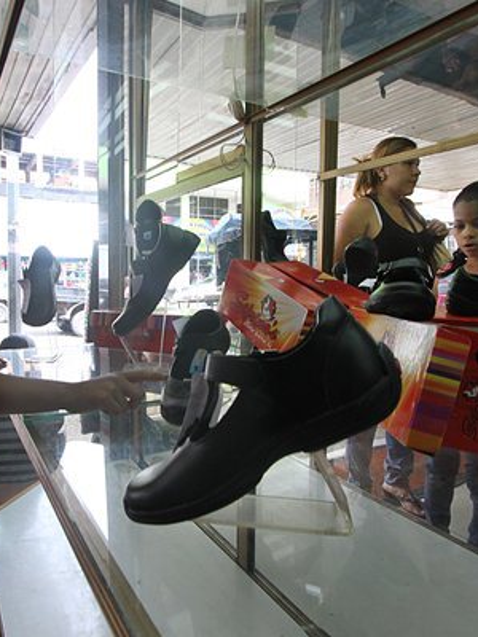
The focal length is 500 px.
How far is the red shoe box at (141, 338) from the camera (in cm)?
90.8
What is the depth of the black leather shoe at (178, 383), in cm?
49.6
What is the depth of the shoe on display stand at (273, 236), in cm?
58.9
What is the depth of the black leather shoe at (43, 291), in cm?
151.7
